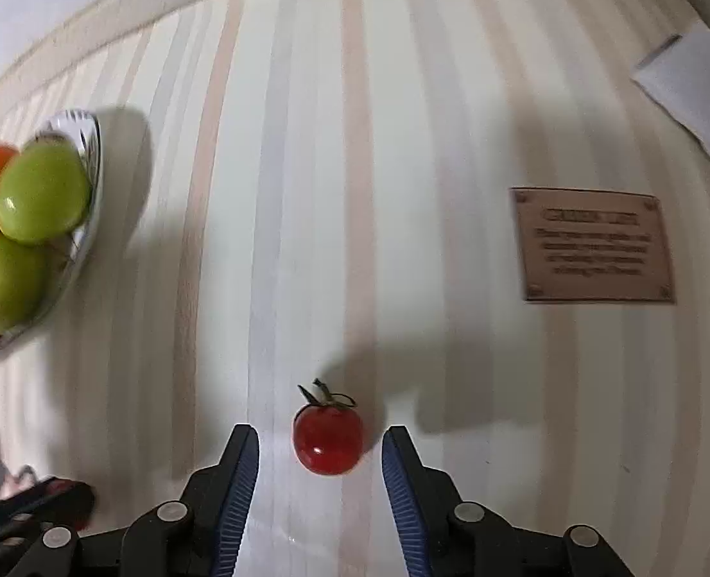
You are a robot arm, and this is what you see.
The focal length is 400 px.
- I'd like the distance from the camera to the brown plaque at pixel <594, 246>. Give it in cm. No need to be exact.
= 14
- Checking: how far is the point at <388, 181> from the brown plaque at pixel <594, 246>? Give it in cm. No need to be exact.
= 9
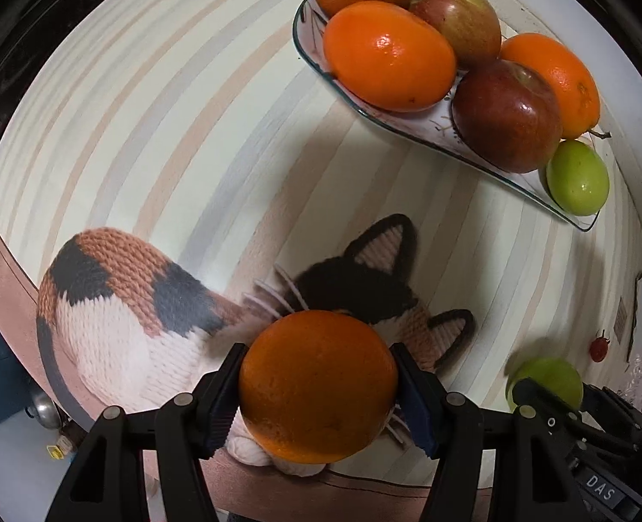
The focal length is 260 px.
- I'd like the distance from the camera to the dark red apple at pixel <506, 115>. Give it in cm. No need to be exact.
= 8
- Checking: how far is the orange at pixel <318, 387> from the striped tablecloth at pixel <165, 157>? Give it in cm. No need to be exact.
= 14
